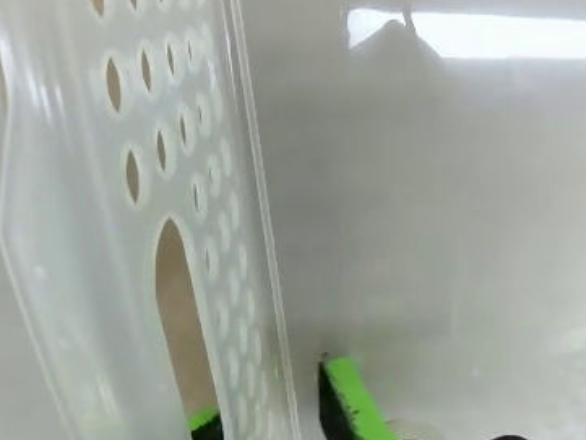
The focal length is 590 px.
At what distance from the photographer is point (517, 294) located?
0.485 feet

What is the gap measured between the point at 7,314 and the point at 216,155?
0.092 metres

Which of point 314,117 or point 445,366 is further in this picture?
point 445,366

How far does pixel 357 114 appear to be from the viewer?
0.129m

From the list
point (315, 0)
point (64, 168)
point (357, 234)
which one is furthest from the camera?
point (357, 234)

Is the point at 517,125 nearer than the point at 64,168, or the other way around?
the point at 64,168

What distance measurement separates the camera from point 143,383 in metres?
0.077

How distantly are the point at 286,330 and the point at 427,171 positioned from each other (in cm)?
5.5

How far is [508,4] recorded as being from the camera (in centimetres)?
12.0

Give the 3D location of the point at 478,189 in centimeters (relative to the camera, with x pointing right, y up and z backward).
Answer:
(4.4, 0.7, -13.6)

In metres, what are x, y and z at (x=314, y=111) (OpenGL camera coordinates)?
(0.005, 0.024, -0.129)

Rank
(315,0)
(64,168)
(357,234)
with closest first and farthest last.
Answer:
1. (64,168)
2. (315,0)
3. (357,234)

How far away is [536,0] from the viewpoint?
119mm

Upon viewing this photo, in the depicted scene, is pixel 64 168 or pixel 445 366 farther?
pixel 445 366

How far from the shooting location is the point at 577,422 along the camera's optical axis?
0.166 metres

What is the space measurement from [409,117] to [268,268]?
0.164 feet

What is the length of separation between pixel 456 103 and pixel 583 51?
34 mm

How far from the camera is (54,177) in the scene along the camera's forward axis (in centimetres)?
6.3

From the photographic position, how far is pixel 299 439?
16.7 centimetres

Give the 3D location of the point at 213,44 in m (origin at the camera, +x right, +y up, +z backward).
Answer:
(-0.016, 0.036, -0.117)

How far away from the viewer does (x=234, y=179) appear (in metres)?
0.129

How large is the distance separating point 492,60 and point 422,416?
0.101m

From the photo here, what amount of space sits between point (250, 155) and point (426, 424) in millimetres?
96
